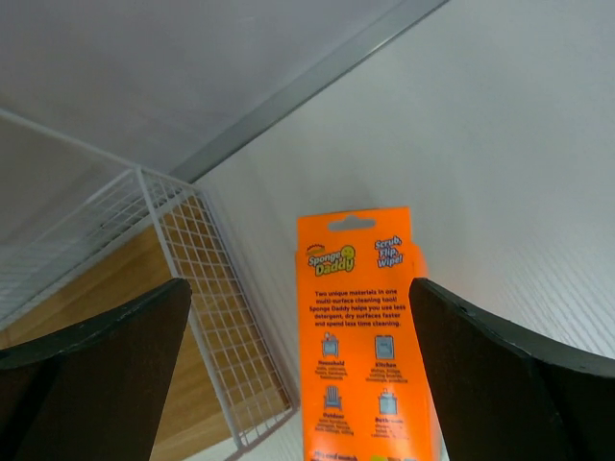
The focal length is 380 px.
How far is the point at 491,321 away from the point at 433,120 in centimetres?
20.8

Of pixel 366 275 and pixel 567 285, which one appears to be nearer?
pixel 366 275

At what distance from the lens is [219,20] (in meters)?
0.238

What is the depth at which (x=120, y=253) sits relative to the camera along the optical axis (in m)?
0.340

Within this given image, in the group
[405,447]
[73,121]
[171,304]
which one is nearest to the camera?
[171,304]

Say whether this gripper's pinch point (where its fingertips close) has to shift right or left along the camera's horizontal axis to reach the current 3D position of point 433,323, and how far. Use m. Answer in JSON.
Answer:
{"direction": "right", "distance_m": 0.045}

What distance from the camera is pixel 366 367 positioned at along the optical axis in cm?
20.1

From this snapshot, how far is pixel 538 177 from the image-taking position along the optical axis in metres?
0.245

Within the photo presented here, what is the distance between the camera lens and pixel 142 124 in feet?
0.927

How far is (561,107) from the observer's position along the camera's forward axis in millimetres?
246

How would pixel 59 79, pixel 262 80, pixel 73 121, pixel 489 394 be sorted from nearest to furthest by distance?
pixel 489 394, pixel 59 79, pixel 73 121, pixel 262 80

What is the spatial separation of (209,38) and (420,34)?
0.517 ft

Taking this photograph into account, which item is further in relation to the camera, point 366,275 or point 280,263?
point 280,263

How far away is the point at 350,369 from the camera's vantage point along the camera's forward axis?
204mm

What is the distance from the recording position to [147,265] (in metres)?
0.327

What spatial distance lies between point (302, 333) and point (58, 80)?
208 millimetres

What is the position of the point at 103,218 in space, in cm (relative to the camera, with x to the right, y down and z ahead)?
(-18.1, -1.4, 33.1)

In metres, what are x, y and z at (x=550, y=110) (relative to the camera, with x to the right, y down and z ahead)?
(0.162, -0.082, 0.248)

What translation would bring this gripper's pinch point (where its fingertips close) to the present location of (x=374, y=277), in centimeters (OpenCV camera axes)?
(4.0, 0.4, 5.7)

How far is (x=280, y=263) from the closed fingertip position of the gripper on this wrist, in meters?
0.152

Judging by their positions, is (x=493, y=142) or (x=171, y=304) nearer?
(x=171, y=304)

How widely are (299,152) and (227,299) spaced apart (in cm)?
13.1

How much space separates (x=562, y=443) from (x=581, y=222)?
21.6cm

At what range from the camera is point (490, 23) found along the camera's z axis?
0.879ft

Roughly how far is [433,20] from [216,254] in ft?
0.804

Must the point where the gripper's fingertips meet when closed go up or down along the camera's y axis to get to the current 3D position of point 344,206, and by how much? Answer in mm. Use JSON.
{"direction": "up", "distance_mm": 41}

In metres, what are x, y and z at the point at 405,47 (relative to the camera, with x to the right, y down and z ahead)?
(0.076, -0.143, 0.287)
